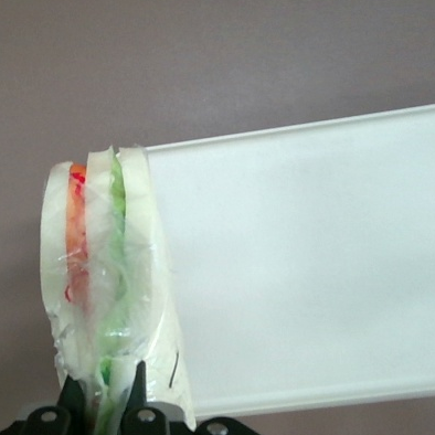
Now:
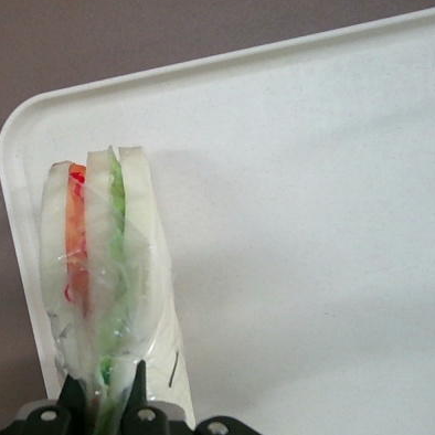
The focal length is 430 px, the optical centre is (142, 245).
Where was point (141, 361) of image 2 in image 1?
moved
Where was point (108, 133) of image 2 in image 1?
[164, 174]
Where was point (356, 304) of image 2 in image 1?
[305, 281]
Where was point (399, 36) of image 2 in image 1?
[335, 129]
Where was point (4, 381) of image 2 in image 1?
hidden
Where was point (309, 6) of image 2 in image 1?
[286, 107]
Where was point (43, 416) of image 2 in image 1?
on the gripper
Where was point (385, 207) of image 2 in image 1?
[324, 225]
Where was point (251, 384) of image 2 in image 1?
[242, 328]
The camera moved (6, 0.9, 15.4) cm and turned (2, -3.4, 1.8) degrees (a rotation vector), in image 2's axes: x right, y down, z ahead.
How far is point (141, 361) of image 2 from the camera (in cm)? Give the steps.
Match in image 1: it moved, so can't triangulate
Depth ≈ 14.7 cm
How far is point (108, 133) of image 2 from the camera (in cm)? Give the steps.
Match in image 1: (164, 174)
Lens distortion: small
Corrected for the turn = (164, 174) rotated by (-2, 3.4, -1.8) degrees = (187, 188)
Disparity in x = 187 - 108 = 79 px
Pixels from centre = 187 - 142 = 45 px
Depth = (focal length × move right - pixels from centre × move ahead) / disparity = (430 × 6 - 45 × 15.4) / 79 = (2580 - 693) / 79 = 1887 / 79 = 23.9 cm
